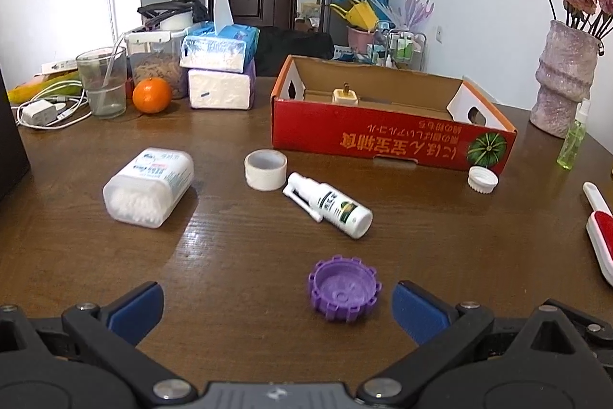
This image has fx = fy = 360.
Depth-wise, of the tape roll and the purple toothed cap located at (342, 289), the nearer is the purple toothed cap.
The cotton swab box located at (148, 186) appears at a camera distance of 30.9 centimeters.
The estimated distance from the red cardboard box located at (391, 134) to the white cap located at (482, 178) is 12.9 centimeters.
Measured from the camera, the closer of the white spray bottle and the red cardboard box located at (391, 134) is the white spray bottle.
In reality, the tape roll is 4.4 centimeters wide.
